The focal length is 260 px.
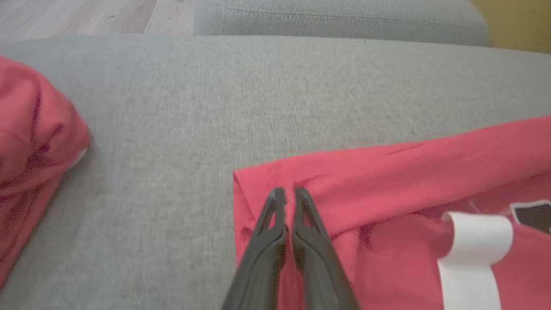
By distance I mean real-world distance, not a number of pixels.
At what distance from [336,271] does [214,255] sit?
0.212ft

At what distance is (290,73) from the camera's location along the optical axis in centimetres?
21.2

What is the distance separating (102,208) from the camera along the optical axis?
0.124 m

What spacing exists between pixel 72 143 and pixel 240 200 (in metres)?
0.086

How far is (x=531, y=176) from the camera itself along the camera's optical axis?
136 mm

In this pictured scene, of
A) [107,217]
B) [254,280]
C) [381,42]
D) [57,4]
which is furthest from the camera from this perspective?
[57,4]

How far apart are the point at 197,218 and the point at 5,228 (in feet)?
0.247

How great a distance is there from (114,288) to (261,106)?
0.424 ft

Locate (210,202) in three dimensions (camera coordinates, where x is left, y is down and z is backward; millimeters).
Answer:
(32, 24, -128)

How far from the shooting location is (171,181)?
0.444 feet

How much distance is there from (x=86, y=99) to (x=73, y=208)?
0.092 metres

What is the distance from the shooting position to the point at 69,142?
0.125m

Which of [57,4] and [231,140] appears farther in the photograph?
[57,4]

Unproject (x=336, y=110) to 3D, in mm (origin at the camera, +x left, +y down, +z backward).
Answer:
(-42, -31, -180)

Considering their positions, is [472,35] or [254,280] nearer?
[254,280]

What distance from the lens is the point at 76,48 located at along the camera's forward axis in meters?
0.237

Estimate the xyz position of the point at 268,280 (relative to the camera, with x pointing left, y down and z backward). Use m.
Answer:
(0.002, 0.032, -0.064)

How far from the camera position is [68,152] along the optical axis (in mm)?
126

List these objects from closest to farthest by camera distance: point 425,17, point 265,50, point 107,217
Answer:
point 107,217 → point 265,50 → point 425,17

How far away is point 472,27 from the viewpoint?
46.6 centimetres

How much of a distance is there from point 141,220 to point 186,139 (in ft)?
0.175

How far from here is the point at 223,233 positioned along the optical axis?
4.63 inches

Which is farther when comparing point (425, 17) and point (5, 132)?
point (425, 17)
